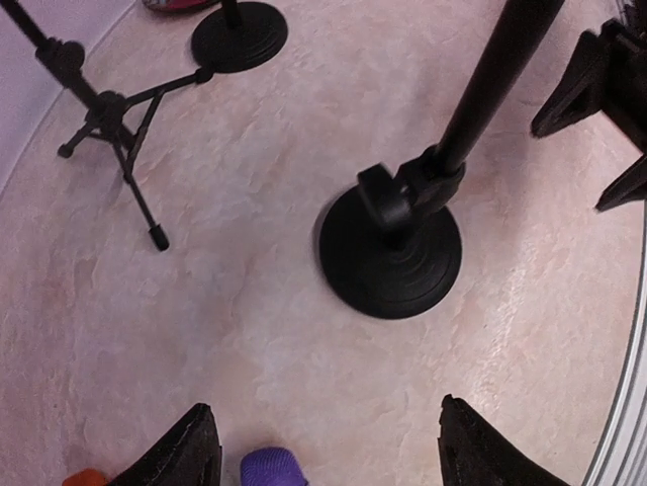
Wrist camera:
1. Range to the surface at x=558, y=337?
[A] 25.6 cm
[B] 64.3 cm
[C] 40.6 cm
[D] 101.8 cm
A
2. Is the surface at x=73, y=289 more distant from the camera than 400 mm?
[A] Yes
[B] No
B
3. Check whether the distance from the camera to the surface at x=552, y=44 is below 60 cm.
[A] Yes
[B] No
A
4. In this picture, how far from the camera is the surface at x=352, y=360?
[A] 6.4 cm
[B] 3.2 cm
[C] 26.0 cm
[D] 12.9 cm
C
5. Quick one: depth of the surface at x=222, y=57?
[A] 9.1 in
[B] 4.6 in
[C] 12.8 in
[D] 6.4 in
C
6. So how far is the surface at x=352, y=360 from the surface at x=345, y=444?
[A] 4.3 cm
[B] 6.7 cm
B
